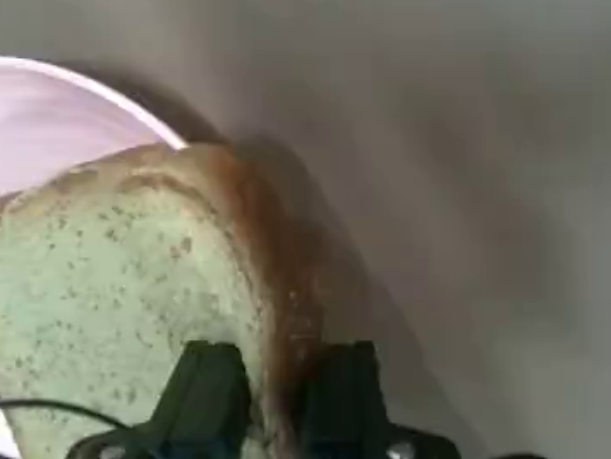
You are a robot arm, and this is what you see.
Operator: I'd like to know the distance between the toast slice at (119, 298) and the spot at pixel (177, 30).
Robot: approximately 8.2 centimetres
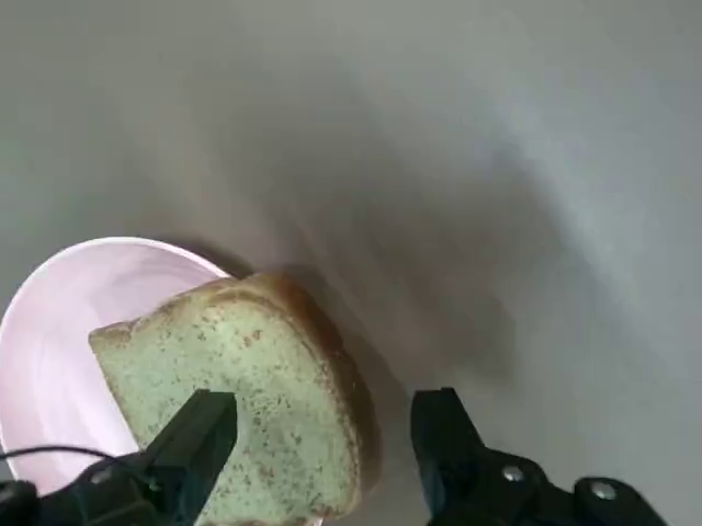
Operator: I'd like to know the distance between the bread at (251, 407) and the table at (493, 164).
Robot: approximately 14.1 centimetres
